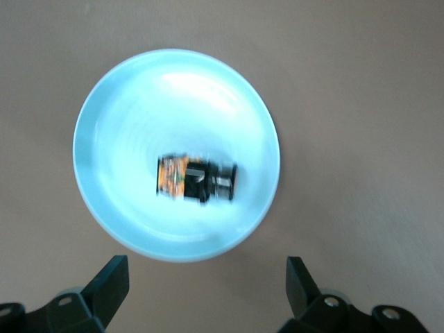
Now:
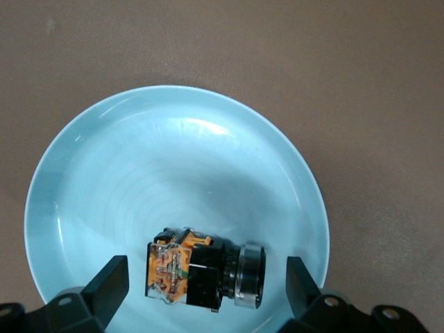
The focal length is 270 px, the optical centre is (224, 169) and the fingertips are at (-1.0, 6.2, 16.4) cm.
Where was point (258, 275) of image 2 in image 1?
[230, 179]
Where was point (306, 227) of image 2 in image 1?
[266, 152]
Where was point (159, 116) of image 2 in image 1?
[166, 75]
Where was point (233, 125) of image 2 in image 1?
[224, 83]
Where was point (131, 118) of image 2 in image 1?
[145, 76]
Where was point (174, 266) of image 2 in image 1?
[175, 173]
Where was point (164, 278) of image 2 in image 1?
[168, 181]
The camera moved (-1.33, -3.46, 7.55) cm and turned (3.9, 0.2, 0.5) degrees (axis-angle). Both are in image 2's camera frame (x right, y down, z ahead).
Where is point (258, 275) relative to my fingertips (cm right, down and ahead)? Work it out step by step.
Same point in image 1: (230, 179)
Lens distortion: small
Corrected for the turn = (230, 179) rotated by (-3.9, -0.2, -0.5) degrees = (229, 197)
Shift in y = 197 - 275 = -78 px
Pixels from centre = 197 - 169 = 28 px
Depth = (focal length * move down - pixels from centre * move ahead) / shift = (270 * (-3.46) - 28 * 7.55) / (-78) = (-934.2 - 211.4) / (-78) = -1145.6 / (-78) = 14.7 cm
Right of the camera = (x - centre x) * depth / focal length = (258 - 224) * 14.7 / 270 = 1.9 cm
Down from the camera = (y - centre y) * depth / focal length = (275 - 169) * 14.7 / 270 = 5.8 cm
Offset = (right, down, depth) - fingertips = (1.9, 5.8, 14.7) - (-1.0, 6.2, 16.4) = (2.9, -0.4, -1.7) cm
Between the fingers? maybe
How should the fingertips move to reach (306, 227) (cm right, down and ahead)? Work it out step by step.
Same point in image 1: (266, 152)
Lens distortion: small
Corrected for the turn = (266, 152) rotated by (-3.9, -0.2, -0.5) degrees = (265, 170)
Shift in y = 170 - 227 = -57 px
Pixels from centre = 170 - 169 = 1 px
Depth = (focal length * move down - pixels from centre * move ahead) / shift = (270 * (-3.46) - 1 * 7.55) / (-57) = (-934.2 - 7.55) / (-57) = -941.75 / (-57) = 16.5 cm
Right of the camera = (x - centre x) * depth / focal length = (306 - 224) * 16.5 / 270 = 5.0 cm
Down from the camera = (y - centre y) * depth / focal length = (227 - 169) * 16.5 / 270 = 3.5 cm
Offset = (right, down, depth) - fingertips = (5.0, 3.5, 16.5) - (-1.0, 6.2, 16.4) = (6.0, -2.7, 0.1) cm
Between the fingers? no
